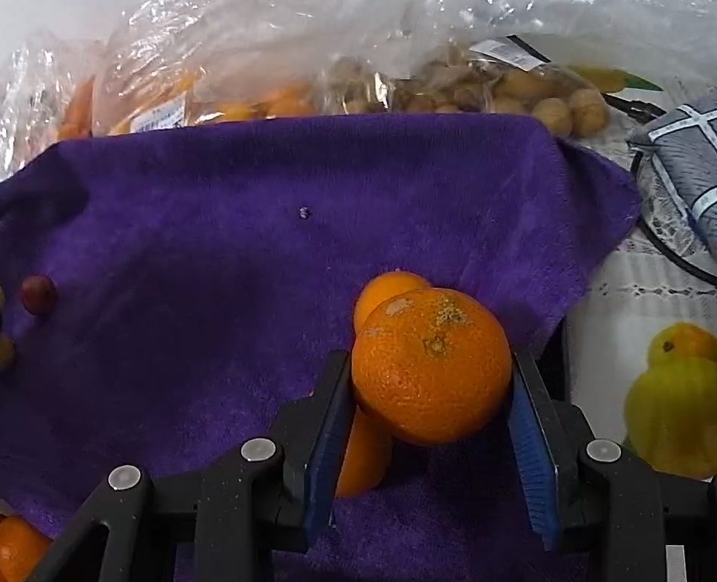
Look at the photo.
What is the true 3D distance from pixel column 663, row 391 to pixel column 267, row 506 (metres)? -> 0.140 m.
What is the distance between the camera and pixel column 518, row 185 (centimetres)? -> 17.2 cm.
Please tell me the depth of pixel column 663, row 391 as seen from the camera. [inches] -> 5.3 in.
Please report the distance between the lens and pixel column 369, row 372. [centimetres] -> 10.6 cm.
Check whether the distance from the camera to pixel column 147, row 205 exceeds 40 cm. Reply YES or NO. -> NO.
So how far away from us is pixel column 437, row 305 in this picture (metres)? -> 0.109 m.
